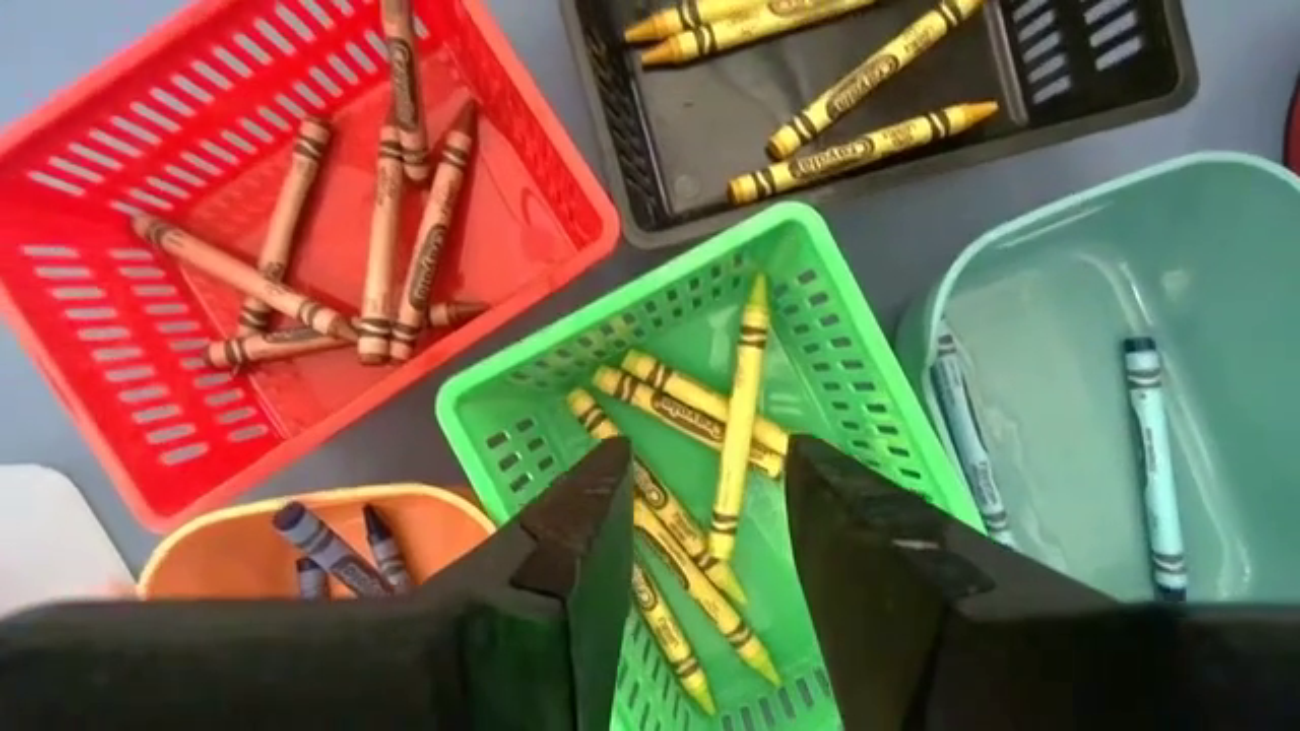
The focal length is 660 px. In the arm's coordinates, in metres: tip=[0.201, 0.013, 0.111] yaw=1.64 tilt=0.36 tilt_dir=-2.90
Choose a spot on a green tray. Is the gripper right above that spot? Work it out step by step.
Green tray: at (837, 392)
Going straight down, the gripper lands at: (697, 415)
Gap right in the image ≈ 0.044 m
Gap up in the image ≈ 0.008 m
Image right, in the arm's axes = (cos(yaw), sin(yaw)) = (cos(1.64), sin(1.64)) = (-0.069, 0.998)
Image up, in the arm's axes = (-sin(yaw), cos(yaw)) = (-0.998, -0.069)
Move = gap right × image right + gap up × image up = 0.044 × (-0.069, 0.998) + 0.008 × (-0.998, -0.069) = (-0.011, 0.043) m
Target = tip + move = (0.201, 0.013) + (-0.011, 0.043) = (0.190, 0.056) m
Length of the move = √((-0.011)² + 0.043²) = 0.044 m
Lined up (within 0.02 m)? 0.044 ≥ 0.02, so no
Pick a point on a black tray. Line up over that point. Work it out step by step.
Black tray: at (687, 118)
Going straight down, the gripper lands at: (697, 415)
Gap right in the image ≈ -0.003 m
Gap up in the image ≈ 0.098 m
Image right, in the arm's axes = (cos(yaw), sin(yaw)) = (cos(1.64), sin(1.64)) = (-0.069, 0.998)
Image up, in the arm's axes = (-sin(yaw), cos(yaw)) = (-0.998, -0.069)
Move = gap right × image right + gap up × image up = -0.003 × (-0.069, 0.998) + 0.098 × (-0.998, -0.069) = (-0.098, -0.010) m
Target = tip + move = (0.201, 0.013) + (-0.098, -0.010) = (0.103, 0.003) m
Length of the move = √((-0.098)² + (-0.010)²) = 0.099 m
Lined up to begin with (within 0.02 m)? 0.099 ≥ 0.02, so no
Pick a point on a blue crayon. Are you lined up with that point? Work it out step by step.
Blue crayon: at (1144, 374)
Going straight down, the gripper lands at: (697, 415)
Gap right in the image ≈ 0.145 m
Gap up in the image ≈ 0.013 m
Image right, in the arm's axes = (cos(yaw), sin(yaw)) = (cos(1.64), sin(1.64)) = (-0.069, 0.998)
Image up, in the arm's axes = (-sin(yaw), cos(yaw)) = (-0.998, -0.069)
Move = gap right × image right + gap up × image up = 0.145 × (-0.069, 0.998) + 0.013 × (-0.998, -0.069) = (-0.023, 0.144) m
Target = tip + move = (0.201, 0.013) + (-0.023, 0.144) = (0.178, 0.157) m
Length of the move = √((-0.023)² + 0.144²) = 0.146 m
Lined up (within 0.02 m)? 0.146 ≥ 0.02, so no
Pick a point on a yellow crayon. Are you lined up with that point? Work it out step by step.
Yellow crayon: at (945, 122)
Going straight down, the gripper lands at: (697, 415)
Gap right in the image ≈ 0.081 m
Gap up in the image ≈ 0.095 m
Image right, in the arm's axes = (cos(yaw), sin(yaw)) = (cos(1.64), sin(1.64)) = (-0.069, 0.998)
Image up, in the arm's axes = (-sin(yaw), cos(yaw)) = (-0.998, -0.069)
Move = gap right × image right + gap up × image up = 0.081 × (-0.069, 0.998) + 0.095 × (-0.998, -0.069) = (-0.100, 0.074) m
Target = tip + move = (0.201, 0.013) + (-0.100, 0.074) = (0.101, 0.087) m
Length of the move = √((-0.100)² + 0.074²) = 0.124 m
Lined up (within 0.02 m)? 0.124 ≥ 0.02, so no
